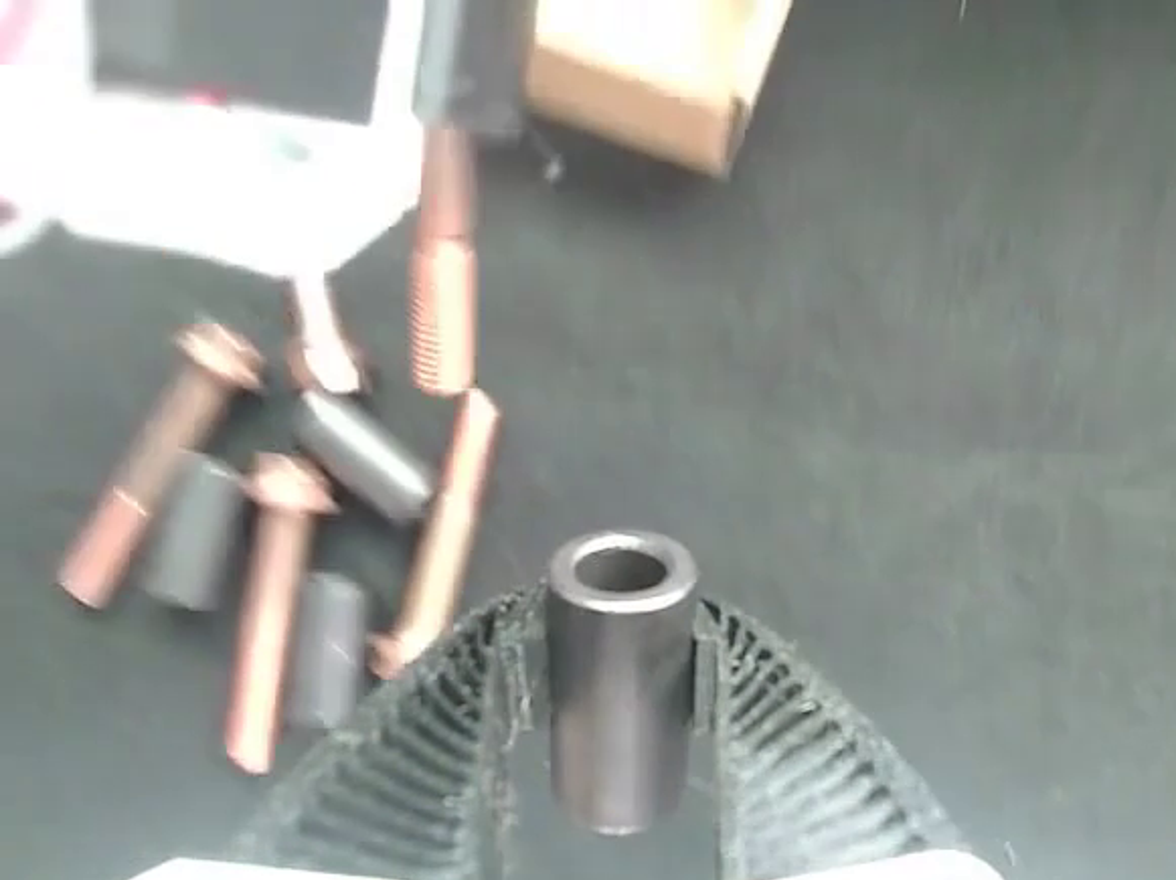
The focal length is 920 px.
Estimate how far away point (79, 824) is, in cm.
23.8
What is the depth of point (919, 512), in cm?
24.7
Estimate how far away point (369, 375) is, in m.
0.252
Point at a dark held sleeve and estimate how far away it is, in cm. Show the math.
Position in the image: (618, 680)
Edges: (622, 531), (622, 834)
Size in pixels = 834 − 531 = 303 px
Physical size ≈ 4.2 cm
Depth = focal length × physical size ÷ size in pixels = 920 × 4.2 ÷ 303 = 12.8 cm
